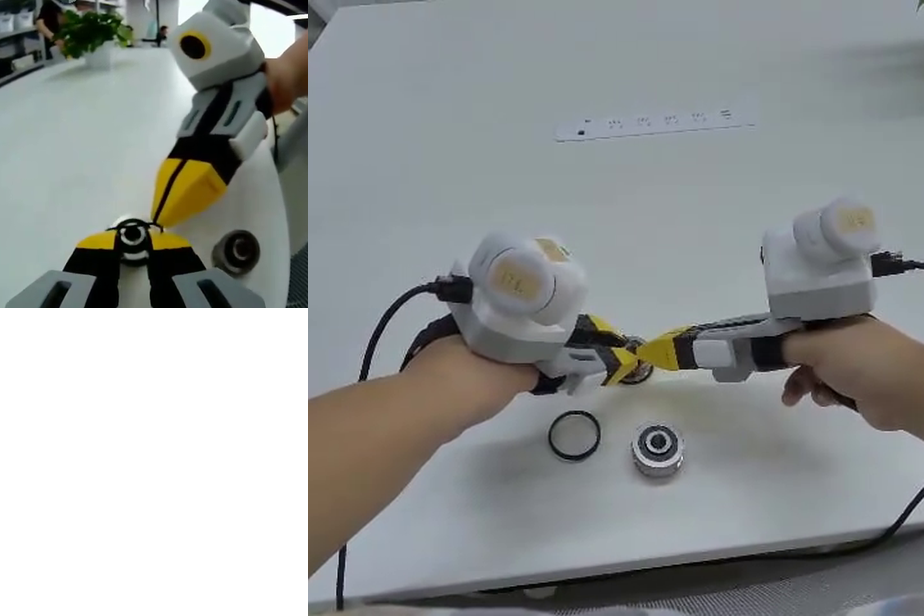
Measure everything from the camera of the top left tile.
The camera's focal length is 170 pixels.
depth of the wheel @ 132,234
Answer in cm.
About 12.3 centimetres
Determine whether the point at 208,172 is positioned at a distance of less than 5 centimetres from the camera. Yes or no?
No
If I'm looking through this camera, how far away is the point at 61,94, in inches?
About 16.1 inches
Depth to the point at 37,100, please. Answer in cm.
About 38.2 centimetres
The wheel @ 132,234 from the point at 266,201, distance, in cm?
About 16.2 centimetres
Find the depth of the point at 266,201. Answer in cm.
About 16.9 centimetres
